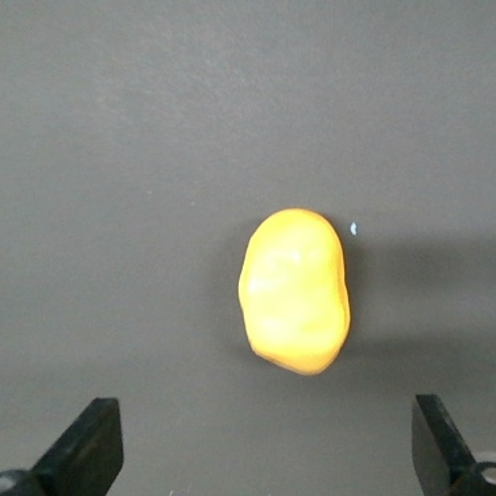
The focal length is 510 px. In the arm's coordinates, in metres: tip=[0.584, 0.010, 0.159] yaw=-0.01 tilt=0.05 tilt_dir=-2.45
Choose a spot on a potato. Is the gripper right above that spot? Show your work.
Potato: pixel (293, 290)
Going straight down, the gripper lands at: (289, 329)
Gap right in the image ~ 0.003 m
Gap up in the image ~ 0.021 m
Image right, in the arm's axes = (cos(yaw), sin(yaw)) = (cos(-0.01), sin(-0.01)) = (1.000, -0.010)
Image up, in the arm's axes = (-sin(yaw), cos(yaw)) = (0.010, 1.000)
Move = gap right * image right + gap up * image up = 0.003 * (1.000, -0.010) + 0.021 * (0.010, 1.000) = (0.003, 0.021) m
Target = tip + move = (0.584, 0.010) + (0.003, 0.021) = (0.587, 0.031) m
Distance to move = sqrt(0.003**2 + 0.021**2) = 0.021 m
Lined up (within 0.02 m)? 0.021 >= 0.02, so no
